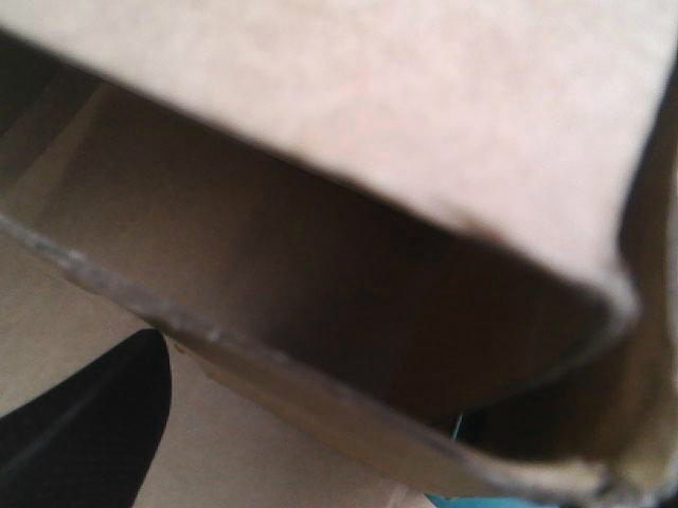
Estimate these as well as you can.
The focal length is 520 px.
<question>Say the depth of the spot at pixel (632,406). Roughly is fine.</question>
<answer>The camera is 9 cm from the spot at pixel (632,406).</answer>
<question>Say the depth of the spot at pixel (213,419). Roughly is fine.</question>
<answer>The camera is 22 cm from the spot at pixel (213,419).</answer>
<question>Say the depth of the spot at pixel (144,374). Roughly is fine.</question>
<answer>The camera is 11 cm from the spot at pixel (144,374).</answer>
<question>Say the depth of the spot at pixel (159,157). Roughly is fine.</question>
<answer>The camera is 28 cm from the spot at pixel (159,157).</answer>
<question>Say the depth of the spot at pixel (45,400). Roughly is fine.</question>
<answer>The camera is 9 cm from the spot at pixel (45,400).</answer>
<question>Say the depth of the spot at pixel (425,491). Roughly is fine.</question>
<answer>The camera is 20 cm from the spot at pixel (425,491).</answer>
